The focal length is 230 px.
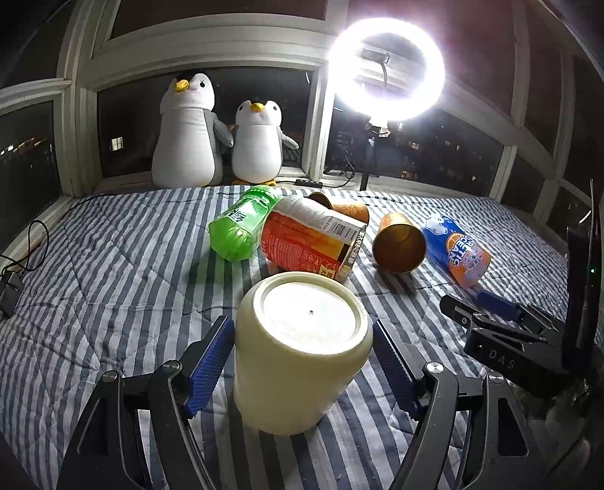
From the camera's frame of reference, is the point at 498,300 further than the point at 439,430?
Yes

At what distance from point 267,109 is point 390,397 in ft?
1.780

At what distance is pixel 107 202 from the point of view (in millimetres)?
363

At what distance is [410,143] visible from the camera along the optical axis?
0.635m

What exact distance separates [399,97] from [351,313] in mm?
636

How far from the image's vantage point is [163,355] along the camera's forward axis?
162 millimetres

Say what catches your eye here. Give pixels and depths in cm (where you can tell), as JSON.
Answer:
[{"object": "orange-labelled bottle", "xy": [458, 250], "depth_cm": 28.1}, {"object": "cream cup", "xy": [298, 350], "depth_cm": 8.4}, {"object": "green bottle", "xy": [242, 226], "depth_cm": 24.9}, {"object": "ring light", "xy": [385, 68]}]

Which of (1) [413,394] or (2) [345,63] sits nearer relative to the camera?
(1) [413,394]

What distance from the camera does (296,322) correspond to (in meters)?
0.100

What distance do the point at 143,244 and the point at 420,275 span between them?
405mm

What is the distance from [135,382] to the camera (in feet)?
0.204

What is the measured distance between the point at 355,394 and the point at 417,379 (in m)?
0.115

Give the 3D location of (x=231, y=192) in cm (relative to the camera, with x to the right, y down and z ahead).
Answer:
(-14.4, -13.1, 44.3)

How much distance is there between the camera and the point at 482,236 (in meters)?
0.457

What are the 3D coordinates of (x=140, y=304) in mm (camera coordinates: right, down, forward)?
(-173, 51, 202)

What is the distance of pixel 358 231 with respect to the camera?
0.223 meters

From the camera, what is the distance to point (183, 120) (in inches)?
14.93

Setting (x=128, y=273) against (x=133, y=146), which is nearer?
(x=128, y=273)
